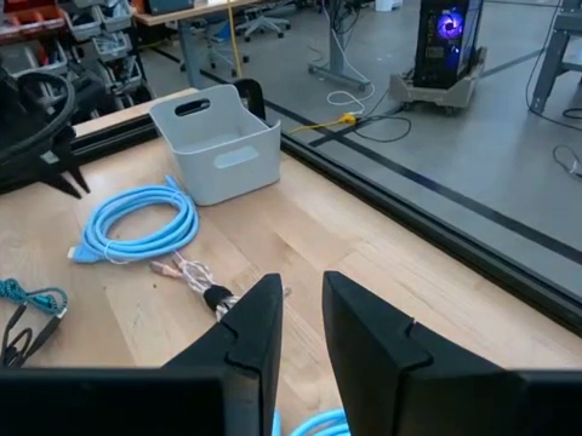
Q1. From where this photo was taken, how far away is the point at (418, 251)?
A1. 0.403 metres

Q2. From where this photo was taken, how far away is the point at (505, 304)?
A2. 0.344 metres

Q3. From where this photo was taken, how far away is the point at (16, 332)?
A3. 0.352 metres

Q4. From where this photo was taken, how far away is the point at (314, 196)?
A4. 0.491 metres

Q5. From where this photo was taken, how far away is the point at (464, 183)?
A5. 1.969 metres

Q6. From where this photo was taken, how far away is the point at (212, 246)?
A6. 0.433 metres

